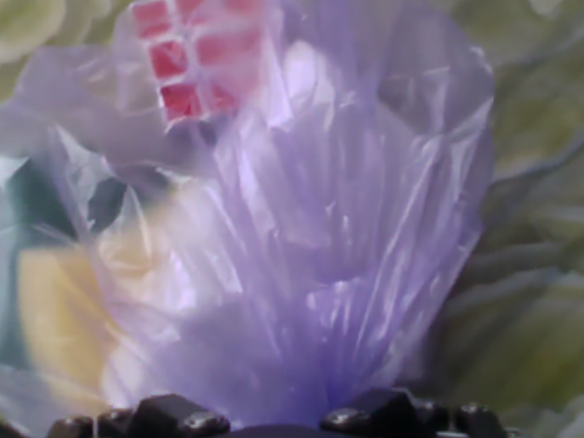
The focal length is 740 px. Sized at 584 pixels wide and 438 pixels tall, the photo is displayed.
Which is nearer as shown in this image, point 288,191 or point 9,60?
point 288,191

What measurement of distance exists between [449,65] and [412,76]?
0.02m

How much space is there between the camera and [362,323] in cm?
21.7

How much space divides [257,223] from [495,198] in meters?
0.19

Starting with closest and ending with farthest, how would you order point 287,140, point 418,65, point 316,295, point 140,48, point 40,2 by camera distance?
point 316,295 → point 287,140 → point 418,65 → point 140,48 → point 40,2

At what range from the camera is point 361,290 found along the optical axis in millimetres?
218

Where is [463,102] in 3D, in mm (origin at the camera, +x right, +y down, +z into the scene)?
(65, -44, 282)

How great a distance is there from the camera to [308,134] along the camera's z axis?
0.815 ft

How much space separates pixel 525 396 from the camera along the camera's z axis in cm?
37.2

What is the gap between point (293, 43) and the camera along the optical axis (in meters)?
0.27

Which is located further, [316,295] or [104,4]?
[104,4]

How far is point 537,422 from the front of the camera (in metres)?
0.37

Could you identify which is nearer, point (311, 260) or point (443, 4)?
point (311, 260)

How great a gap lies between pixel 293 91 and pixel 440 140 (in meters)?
0.06

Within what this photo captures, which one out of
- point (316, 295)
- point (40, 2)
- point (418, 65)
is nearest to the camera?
point (316, 295)

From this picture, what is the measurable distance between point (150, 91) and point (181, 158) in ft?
0.25

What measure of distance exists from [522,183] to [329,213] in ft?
0.58

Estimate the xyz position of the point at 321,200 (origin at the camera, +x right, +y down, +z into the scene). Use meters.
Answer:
(0.009, -0.006, 0.221)

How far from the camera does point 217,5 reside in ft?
1.00

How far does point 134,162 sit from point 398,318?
0.314 feet

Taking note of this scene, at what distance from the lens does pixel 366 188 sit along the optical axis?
0.25 m

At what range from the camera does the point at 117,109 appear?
0.875 feet

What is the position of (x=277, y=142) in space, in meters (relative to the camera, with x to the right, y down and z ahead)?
(-0.005, -0.024, 0.235)
